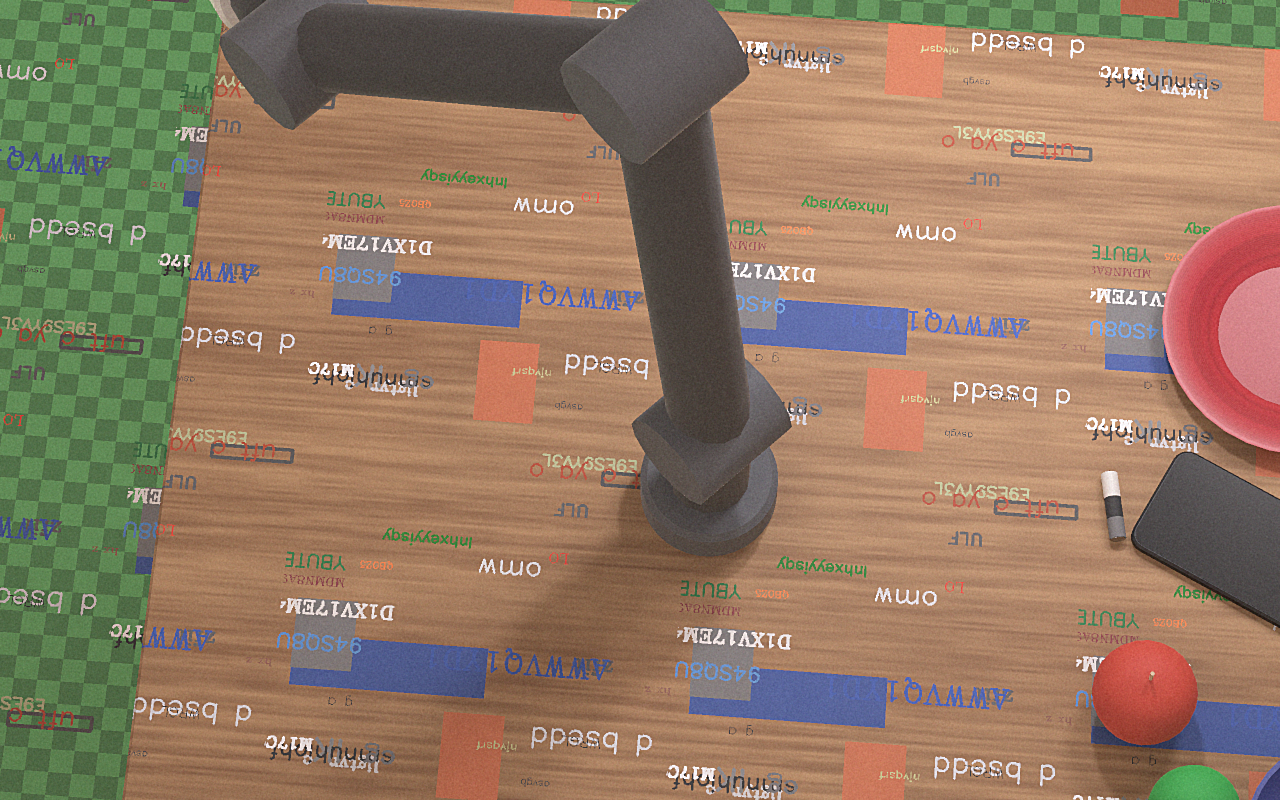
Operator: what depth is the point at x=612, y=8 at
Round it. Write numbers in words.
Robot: two hundred fifty-nine centimetres
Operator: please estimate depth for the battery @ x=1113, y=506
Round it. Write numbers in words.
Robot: two hundred forty-five centimetres
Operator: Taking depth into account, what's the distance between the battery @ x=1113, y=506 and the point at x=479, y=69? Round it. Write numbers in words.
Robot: sixty centimetres
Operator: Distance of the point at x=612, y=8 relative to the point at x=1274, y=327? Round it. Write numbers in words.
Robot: forty-eight centimetres
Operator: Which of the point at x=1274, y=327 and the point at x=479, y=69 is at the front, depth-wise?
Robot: the point at x=479, y=69
